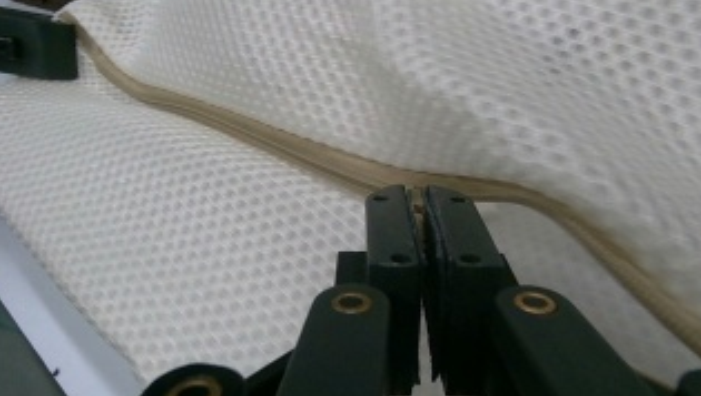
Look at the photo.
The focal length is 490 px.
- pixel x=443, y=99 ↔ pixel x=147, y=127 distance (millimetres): 111
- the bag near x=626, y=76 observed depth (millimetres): 103
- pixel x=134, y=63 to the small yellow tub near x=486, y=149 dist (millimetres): Not in frame
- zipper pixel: x=237, y=125
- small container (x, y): Can't see any small container
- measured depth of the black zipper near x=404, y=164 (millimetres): Not in frame
